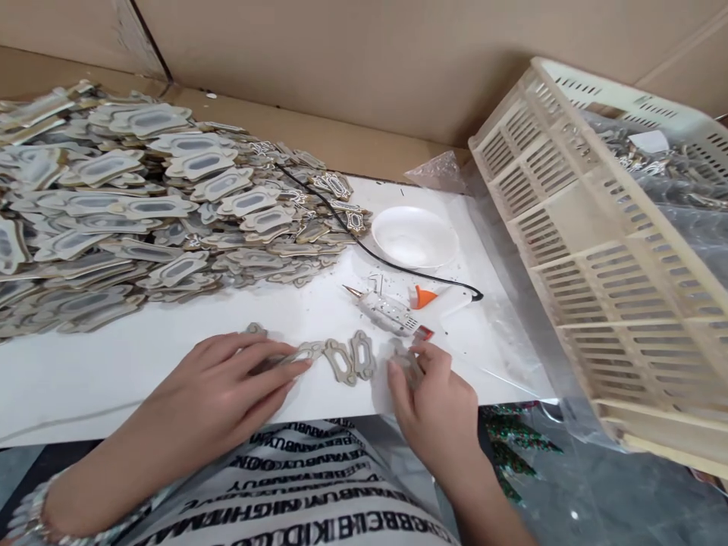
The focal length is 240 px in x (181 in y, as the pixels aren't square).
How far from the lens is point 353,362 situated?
9.74 inches

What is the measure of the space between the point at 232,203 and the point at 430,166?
0.332m

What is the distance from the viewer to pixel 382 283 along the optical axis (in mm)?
299

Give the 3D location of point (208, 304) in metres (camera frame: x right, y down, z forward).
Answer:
(-0.155, 0.041, 0.247)

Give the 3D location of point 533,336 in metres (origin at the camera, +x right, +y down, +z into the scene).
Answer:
(0.232, 0.114, 0.316)

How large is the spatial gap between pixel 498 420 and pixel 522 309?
96.0 centimetres

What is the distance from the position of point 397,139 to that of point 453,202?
0.200m

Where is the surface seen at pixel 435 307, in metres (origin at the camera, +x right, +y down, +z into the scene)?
(0.084, 0.054, 0.275)

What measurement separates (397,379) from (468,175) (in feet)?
1.467

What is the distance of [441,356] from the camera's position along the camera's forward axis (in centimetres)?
20.2

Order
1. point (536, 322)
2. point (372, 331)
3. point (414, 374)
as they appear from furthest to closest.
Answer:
point (536, 322) > point (372, 331) > point (414, 374)

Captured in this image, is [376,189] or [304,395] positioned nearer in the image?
[304,395]

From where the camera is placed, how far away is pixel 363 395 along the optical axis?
235mm

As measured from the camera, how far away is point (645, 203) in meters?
0.186

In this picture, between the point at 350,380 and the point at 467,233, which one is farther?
the point at 467,233

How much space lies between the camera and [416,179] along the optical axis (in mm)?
392

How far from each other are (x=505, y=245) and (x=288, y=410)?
409mm

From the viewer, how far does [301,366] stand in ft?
0.707

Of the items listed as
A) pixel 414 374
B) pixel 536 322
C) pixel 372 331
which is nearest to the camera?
pixel 414 374

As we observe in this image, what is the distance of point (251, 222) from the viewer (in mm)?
218

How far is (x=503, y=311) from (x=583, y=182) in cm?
21.3

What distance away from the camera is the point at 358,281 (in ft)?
0.972
